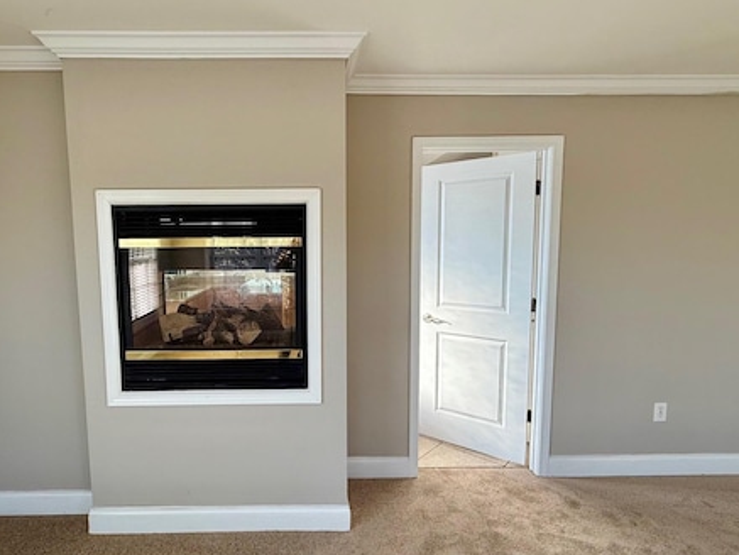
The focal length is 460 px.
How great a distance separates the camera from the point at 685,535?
2417 millimetres

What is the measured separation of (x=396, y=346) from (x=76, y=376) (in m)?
1.78

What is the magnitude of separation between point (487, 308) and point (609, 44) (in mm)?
1549

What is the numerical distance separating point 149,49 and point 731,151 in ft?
10.5

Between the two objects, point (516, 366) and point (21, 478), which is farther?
point (516, 366)

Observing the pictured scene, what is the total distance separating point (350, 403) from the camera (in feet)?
8.99

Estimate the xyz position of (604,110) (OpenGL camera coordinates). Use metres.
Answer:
(1.31, 0.95, -2.83)

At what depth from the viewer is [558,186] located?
2824 mm

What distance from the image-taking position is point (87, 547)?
1.97 metres

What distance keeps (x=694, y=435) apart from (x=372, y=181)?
98.2 inches

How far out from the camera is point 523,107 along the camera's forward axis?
9.10ft

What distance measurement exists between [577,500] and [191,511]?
210 cm

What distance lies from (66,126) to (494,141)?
225 cm

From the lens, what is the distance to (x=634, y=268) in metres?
2.93

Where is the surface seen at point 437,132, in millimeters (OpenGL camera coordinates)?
(362, 827, -2709)

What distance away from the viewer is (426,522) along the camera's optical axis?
238 cm

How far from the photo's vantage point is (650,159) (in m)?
2.88

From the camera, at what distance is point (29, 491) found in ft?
7.21

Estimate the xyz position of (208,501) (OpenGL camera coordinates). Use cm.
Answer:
(-81, -112, -215)

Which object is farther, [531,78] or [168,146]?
[531,78]

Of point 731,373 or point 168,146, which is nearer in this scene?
point 168,146
